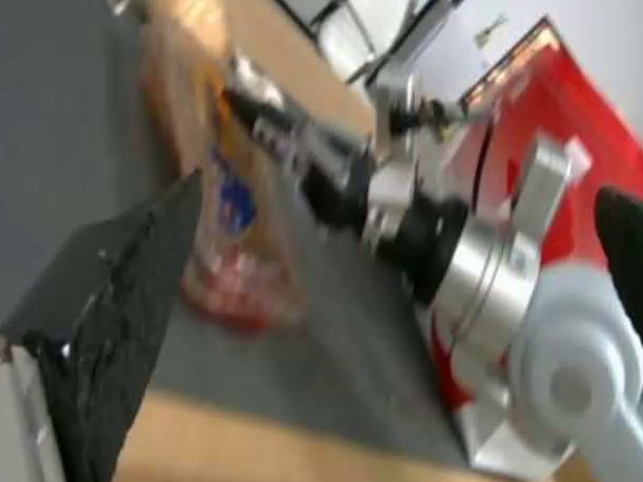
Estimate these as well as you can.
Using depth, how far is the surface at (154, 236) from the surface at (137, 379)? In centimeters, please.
2.2cm

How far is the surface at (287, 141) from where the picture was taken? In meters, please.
0.378m

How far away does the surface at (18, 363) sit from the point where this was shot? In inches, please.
3.1in

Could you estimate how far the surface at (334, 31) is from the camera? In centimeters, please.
250.7cm

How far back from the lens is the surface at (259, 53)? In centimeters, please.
67.9cm

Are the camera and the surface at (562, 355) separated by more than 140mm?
Yep

